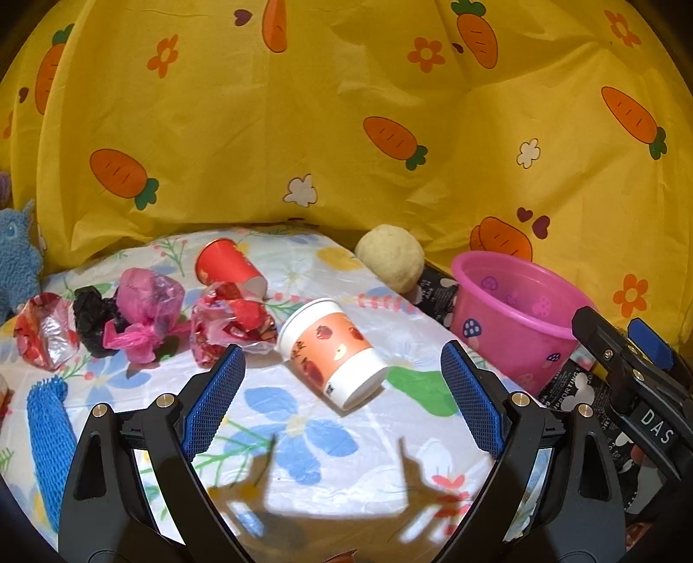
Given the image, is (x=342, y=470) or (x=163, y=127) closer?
(x=342, y=470)

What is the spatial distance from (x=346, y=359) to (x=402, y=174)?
0.505 meters

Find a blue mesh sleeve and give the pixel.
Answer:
(52, 437)

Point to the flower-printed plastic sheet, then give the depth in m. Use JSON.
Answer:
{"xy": [303, 432], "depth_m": 0.184}

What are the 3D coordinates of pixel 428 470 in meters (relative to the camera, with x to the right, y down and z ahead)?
(0.067, 0.153, 0.158)

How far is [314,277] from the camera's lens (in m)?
0.383

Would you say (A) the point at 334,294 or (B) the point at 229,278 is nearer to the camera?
(B) the point at 229,278

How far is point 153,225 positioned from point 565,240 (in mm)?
810

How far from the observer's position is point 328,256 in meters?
0.440

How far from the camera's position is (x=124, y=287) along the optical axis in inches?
7.69

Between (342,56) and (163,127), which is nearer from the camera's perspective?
(163,127)

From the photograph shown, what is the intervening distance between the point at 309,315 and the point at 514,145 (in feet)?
1.778

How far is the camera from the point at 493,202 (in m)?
0.494

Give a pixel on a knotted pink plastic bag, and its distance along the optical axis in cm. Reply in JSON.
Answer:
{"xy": [147, 311], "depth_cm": 19.6}

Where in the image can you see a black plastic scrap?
[91,316]

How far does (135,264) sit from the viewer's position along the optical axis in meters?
0.345

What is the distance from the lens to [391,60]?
0.405 m

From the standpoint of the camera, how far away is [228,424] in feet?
0.582

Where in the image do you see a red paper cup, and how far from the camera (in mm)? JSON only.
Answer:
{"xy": [227, 266], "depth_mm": 295}

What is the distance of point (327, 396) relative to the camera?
21.9cm

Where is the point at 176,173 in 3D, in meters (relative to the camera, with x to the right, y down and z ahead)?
(-0.287, -0.176, 0.366)

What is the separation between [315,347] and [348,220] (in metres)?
0.381

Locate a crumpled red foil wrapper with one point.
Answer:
(41,329)
